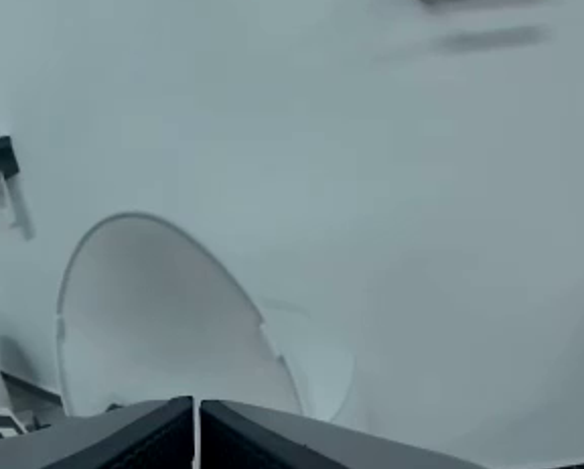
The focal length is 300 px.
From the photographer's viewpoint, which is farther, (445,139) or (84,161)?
(84,161)

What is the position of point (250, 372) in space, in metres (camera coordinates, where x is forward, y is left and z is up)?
(0.252, 0.032, -0.121)

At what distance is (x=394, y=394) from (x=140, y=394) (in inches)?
19.10

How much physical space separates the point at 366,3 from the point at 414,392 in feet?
2.157

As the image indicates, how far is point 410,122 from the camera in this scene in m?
0.432

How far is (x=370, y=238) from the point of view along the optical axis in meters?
0.496

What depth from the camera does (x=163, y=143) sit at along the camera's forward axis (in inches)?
20.16

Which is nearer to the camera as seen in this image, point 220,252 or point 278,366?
point 278,366

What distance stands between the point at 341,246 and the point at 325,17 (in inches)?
13.63

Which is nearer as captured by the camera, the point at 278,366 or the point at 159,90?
the point at 278,366

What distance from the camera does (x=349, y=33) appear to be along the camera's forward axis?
1.334ft

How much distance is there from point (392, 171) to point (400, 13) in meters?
0.222

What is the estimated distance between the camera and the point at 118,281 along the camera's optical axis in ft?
0.934

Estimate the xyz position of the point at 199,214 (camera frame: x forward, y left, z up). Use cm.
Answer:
(54.3, 16.7, 3.9)

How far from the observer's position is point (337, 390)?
0.290 m

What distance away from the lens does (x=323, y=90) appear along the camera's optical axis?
1.443ft

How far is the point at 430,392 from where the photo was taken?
558 mm

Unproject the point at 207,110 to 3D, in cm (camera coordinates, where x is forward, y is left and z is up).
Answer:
(48.0, 13.2, 21.0)

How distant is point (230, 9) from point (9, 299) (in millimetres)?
1235

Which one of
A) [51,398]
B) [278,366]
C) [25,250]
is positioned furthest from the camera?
[51,398]

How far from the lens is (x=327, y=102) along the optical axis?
0.445 metres

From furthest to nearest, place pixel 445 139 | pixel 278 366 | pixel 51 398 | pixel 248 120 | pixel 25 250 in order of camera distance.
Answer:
pixel 51 398 > pixel 25 250 > pixel 248 120 > pixel 445 139 > pixel 278 366

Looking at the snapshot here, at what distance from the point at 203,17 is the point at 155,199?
13.51 inches
